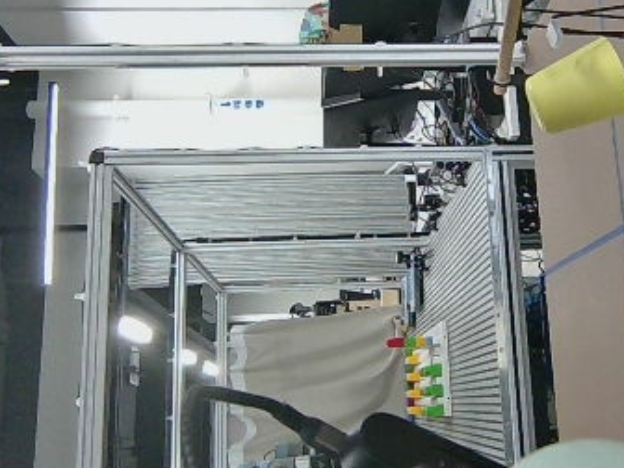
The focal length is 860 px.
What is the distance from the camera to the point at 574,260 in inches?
47.72

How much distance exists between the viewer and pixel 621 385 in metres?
1.041

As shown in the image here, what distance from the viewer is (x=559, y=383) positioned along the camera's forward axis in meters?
1.319

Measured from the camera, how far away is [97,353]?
194.9cm

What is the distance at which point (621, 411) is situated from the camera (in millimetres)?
1046

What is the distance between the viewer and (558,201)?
50.77 inches

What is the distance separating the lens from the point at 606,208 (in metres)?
1.068

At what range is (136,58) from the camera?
146.0cm
